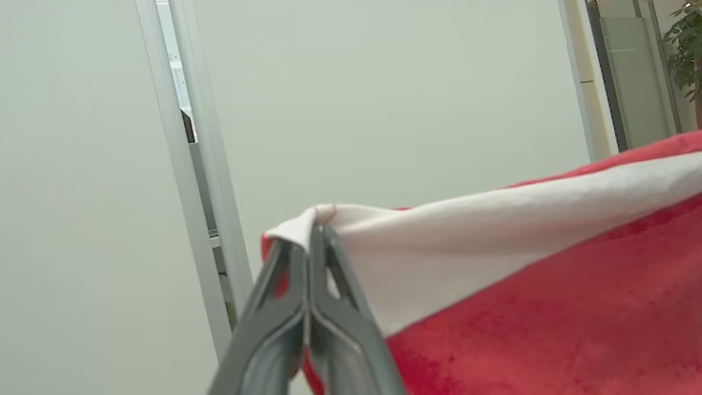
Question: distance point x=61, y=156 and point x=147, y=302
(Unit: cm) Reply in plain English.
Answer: Taking depth into account, point x=61, y=156 and point x=147, y=302 are 23.8 cm apart.

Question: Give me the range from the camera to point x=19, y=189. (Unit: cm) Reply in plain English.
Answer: Point x=19, y=189 has a depth from the camera of 56.2 cm.

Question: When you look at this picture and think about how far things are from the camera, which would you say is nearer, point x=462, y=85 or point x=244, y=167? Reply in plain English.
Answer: In the depth comparison of point x=462, y=85 and point x=244, y=167, the closer one is point x=244, y=167.

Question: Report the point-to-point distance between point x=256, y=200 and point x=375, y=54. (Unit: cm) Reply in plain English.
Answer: Taking depth into account, point x=256, y=200 and point x=375, y=54 are 38.3 cm apart.

